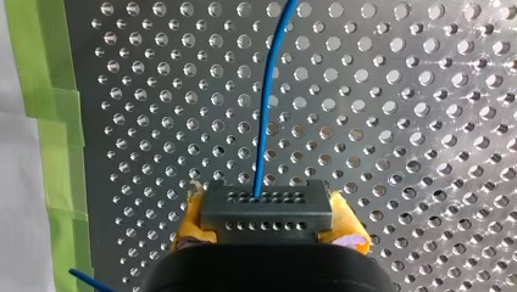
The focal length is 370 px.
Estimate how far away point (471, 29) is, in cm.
22.4
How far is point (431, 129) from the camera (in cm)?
24.6
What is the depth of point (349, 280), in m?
0.08
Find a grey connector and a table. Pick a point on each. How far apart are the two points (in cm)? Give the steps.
Grey connector: pixel (267, 203), depth: about 12.8 cm
Table: pixel (427, 91), depth: about 23.9 cm
Gap in the image plane: about 12.1 cm
Depth gap = 23.9 - 12.8 = 11.1 cm
Straight-line distance = sqrt(gap in the image plane^2 + depth gap^2) = sqrt(12.1^2 + 11.1^2) = 16.4 cm
